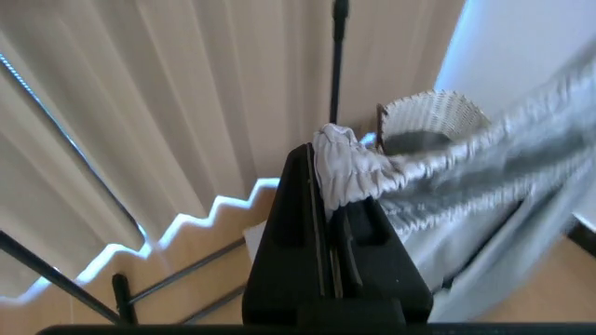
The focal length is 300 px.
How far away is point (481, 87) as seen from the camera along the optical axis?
1200mm

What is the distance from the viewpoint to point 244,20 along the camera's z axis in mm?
783

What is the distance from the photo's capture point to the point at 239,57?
84.7cm

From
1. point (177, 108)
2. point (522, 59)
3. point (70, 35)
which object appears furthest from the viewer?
point (522, 59)

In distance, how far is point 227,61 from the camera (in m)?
0.833

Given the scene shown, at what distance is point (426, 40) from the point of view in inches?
45.55

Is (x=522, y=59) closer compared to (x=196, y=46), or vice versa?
(x=196, y=46)

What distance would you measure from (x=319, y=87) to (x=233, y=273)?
27.75 inches

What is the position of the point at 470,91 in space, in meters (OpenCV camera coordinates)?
(0.736, -0.311, 1.244)

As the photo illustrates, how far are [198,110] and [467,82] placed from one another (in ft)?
3.509

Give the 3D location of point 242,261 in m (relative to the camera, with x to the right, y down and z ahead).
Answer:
(-0.177, 0.337, 1.080)

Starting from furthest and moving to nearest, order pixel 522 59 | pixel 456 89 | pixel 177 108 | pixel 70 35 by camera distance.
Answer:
pixel 456 89 → pixel 522 59 → pixel 177 108 → pixel 70 35

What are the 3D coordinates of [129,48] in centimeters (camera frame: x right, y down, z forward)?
(-36.3, -26.5, 68.1)

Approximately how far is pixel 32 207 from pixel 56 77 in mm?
410

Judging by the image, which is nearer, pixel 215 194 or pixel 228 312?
pixel 228 312

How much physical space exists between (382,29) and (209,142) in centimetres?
68.8

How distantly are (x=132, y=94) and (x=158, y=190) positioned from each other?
383 millimetres

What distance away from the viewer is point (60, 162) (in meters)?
0.766

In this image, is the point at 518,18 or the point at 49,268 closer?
the point at 49,268

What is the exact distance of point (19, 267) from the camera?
958 millimetres

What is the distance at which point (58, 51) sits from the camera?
637 mm

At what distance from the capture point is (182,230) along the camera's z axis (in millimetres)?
1175

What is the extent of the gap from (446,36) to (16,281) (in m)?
1.746
